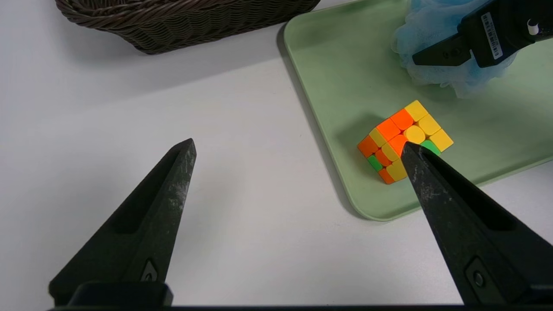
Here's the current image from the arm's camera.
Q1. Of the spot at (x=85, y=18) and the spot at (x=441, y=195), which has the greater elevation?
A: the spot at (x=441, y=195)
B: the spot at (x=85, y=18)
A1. A: the spot at (x=441, y=195)

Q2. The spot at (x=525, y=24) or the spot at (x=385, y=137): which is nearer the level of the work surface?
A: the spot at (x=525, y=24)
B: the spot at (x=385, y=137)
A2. B: the spot at (x=385, y=137)

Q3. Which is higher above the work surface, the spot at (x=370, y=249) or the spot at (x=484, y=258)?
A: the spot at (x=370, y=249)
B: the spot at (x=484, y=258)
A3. B: the spot at (x=484, y=258)

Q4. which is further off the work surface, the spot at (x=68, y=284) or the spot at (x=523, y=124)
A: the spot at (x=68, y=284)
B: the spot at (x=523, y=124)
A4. A: the spot at (x=68, y=284)

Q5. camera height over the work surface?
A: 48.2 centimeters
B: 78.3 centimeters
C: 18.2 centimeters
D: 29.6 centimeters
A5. D: 29.6 centimeters

